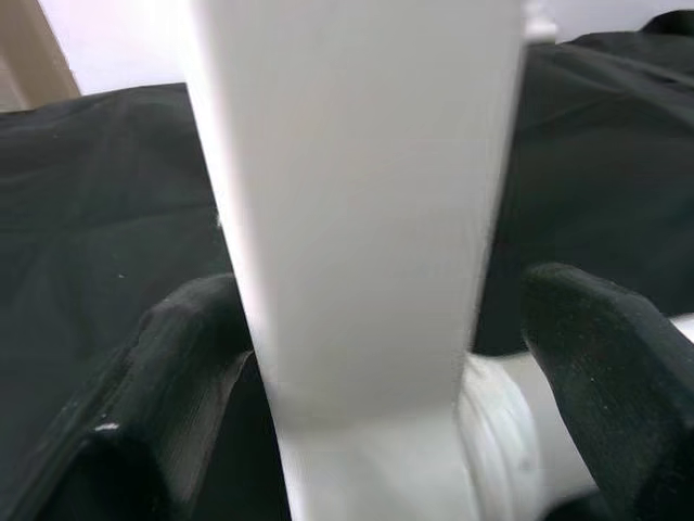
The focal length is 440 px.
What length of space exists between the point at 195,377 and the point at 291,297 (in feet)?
0.066

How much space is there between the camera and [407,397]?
0.081 metres

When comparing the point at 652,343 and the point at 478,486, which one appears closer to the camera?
the point at 652,343

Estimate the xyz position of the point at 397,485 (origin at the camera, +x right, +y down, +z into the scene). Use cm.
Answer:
(0.9, 4.4, 8.4)

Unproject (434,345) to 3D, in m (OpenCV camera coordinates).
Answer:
(0.014, 0.015, 0.074)

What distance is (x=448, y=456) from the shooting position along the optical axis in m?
0.086

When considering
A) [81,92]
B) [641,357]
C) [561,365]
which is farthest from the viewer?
[81,92]

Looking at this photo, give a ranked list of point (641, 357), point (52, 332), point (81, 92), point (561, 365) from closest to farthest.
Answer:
point (641, 357)
point (561, 365)
point (52, 332)
point (81, 92)

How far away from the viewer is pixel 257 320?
66mm

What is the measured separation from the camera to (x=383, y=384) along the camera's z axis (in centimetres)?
7.7

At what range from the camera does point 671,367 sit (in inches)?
2.29

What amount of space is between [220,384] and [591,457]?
0.212 ft

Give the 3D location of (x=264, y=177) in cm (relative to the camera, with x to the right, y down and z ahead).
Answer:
(-1.1, -1.1, 5.7)

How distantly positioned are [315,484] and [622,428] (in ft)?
0.173

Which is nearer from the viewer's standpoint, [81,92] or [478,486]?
[478,486]

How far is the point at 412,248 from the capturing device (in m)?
0.064

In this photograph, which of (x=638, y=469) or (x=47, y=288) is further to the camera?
(x=47, y=288)

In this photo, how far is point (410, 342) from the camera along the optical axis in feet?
0.239

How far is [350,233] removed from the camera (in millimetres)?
62

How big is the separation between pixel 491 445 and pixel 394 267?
50mm

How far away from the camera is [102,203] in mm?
285

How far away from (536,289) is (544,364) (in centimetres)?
1.5
